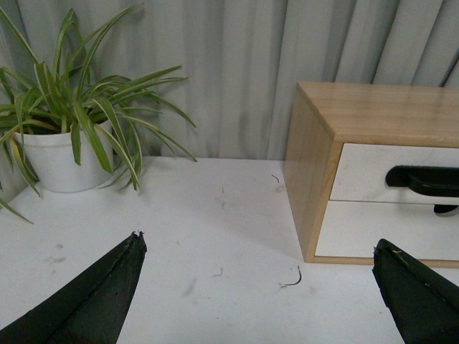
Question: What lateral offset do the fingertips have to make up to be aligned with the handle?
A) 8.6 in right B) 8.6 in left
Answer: A

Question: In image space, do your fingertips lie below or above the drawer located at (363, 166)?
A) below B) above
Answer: A

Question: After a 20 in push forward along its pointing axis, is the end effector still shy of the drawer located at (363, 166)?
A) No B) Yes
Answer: A

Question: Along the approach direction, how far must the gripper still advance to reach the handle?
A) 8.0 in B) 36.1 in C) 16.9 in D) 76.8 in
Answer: A

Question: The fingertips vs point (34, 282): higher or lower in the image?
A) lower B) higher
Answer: B

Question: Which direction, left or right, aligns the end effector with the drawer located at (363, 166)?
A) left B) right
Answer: B

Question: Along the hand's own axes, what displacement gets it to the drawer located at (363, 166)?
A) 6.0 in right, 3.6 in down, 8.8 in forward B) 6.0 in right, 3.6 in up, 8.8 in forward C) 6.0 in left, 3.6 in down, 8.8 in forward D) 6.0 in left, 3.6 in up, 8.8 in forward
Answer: A

